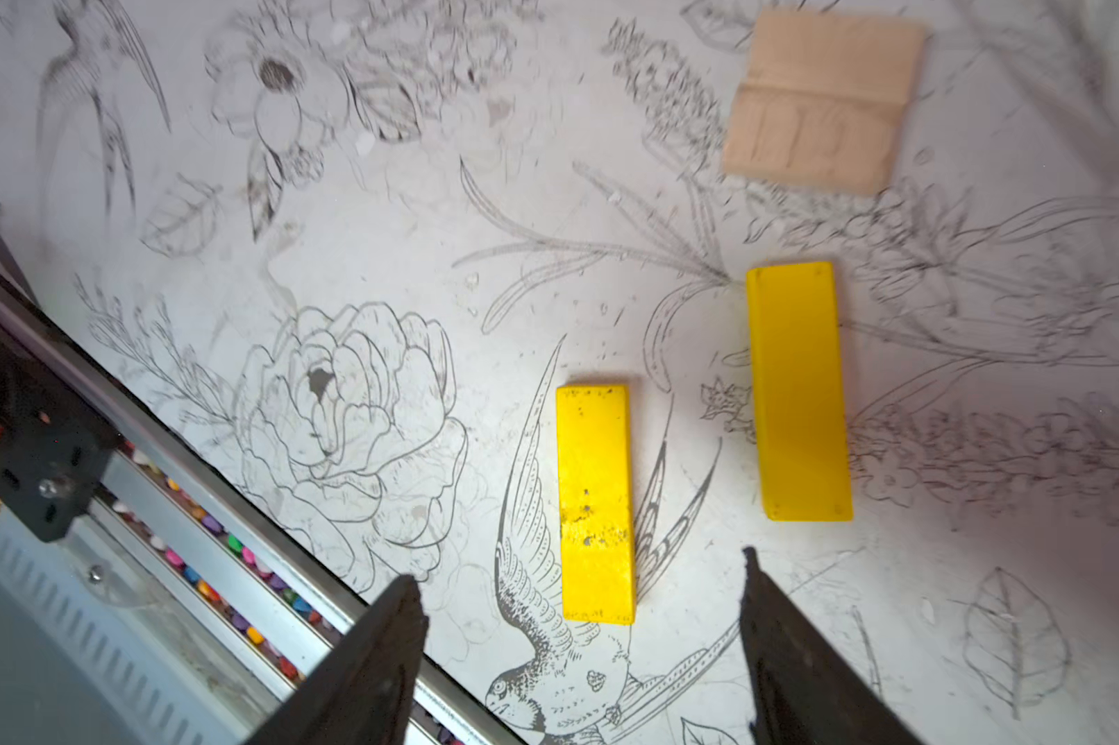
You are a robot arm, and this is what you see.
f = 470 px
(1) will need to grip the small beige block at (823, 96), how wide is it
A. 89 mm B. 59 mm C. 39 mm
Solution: B.
